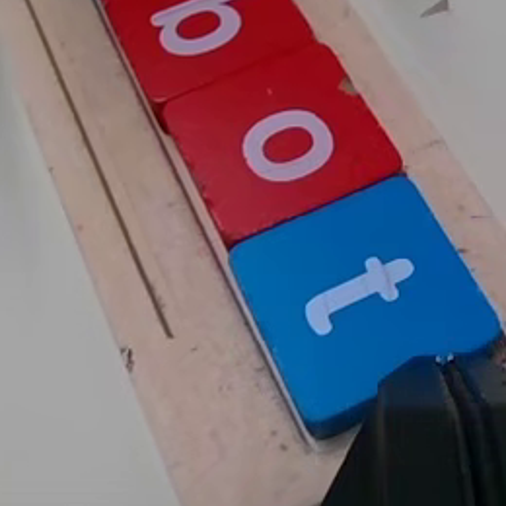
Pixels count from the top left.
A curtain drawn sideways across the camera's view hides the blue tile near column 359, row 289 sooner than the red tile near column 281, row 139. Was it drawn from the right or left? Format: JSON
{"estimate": "right"}
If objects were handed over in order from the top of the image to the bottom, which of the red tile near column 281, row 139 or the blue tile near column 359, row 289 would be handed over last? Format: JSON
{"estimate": "the blue tile"}
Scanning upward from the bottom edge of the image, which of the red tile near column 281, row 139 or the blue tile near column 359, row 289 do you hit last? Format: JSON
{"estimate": "the red tile"}
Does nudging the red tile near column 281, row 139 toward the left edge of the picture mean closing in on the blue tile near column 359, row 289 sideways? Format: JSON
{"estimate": "no"}
